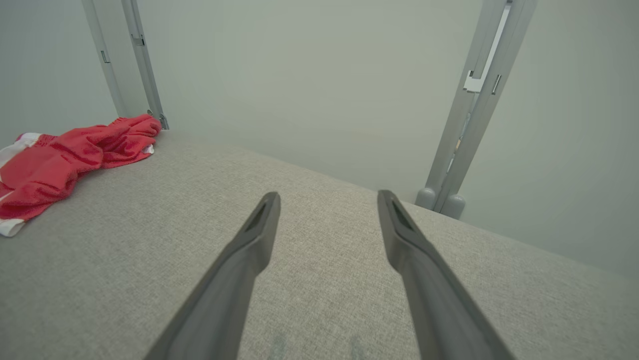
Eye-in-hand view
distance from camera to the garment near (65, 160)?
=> ~0.293 m
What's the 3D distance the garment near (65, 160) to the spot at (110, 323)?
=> ~0.250 m
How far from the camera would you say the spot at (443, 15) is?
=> ~0.421 m
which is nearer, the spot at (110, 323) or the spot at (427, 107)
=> The spot at (110, 323)
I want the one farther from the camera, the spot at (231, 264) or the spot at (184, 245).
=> The spot at (184, 245)
